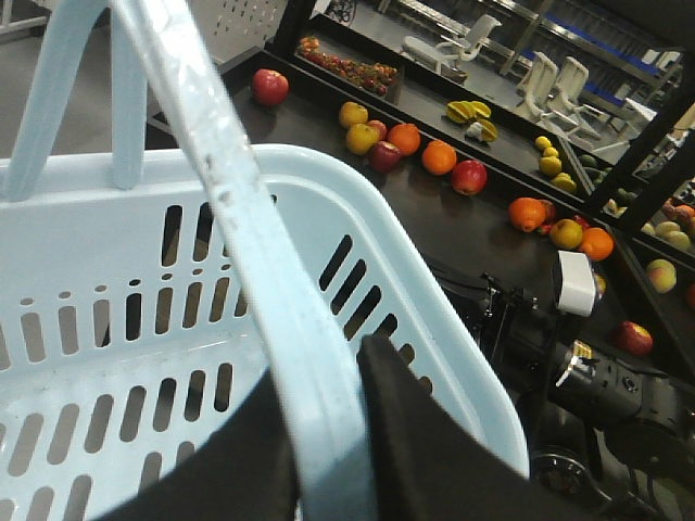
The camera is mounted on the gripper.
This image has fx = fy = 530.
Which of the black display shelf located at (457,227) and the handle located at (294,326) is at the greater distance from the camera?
black display shelf

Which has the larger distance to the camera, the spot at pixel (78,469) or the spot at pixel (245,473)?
spot at pixel (78,469)

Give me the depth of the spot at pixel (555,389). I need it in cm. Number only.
41.6

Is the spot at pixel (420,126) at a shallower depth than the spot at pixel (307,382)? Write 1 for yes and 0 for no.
0

